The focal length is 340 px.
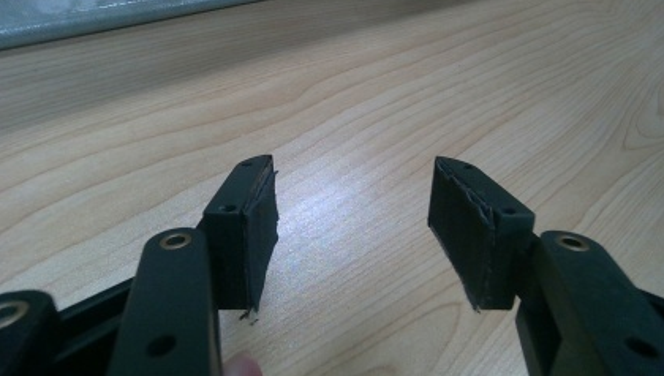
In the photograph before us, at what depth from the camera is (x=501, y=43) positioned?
0.839 ft

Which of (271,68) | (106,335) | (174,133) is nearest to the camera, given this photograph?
(106,335)

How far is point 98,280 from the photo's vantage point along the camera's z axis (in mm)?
114

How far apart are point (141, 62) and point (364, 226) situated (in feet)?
0.43

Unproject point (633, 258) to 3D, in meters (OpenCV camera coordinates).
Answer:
(0.158, 0.037, 0.179)

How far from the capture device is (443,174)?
0.10m

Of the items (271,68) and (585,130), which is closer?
(271,68)

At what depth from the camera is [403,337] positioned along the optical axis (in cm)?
13.0

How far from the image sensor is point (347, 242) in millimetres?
144

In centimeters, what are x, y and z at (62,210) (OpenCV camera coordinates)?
(-9.7, 0.8, 12.2)

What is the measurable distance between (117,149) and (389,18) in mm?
189

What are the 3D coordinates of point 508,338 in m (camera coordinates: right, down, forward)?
(0.072, 0.062, 0.139)

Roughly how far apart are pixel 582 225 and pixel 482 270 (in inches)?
5.61

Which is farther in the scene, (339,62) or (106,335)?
(339,62)

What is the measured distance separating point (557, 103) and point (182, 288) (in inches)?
10.31

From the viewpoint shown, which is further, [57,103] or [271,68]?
[271,68]

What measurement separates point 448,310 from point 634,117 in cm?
23.0

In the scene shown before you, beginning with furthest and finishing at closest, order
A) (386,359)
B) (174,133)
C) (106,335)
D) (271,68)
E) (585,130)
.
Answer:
(585,130) > (271,68) > (174,133) > (386,359) > (106,335)

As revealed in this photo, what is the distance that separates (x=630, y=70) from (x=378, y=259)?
0.979 ft

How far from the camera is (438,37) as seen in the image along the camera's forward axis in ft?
0.78

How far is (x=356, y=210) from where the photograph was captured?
0.15 metres

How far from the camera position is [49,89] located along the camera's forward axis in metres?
0.14

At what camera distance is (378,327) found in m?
0.13
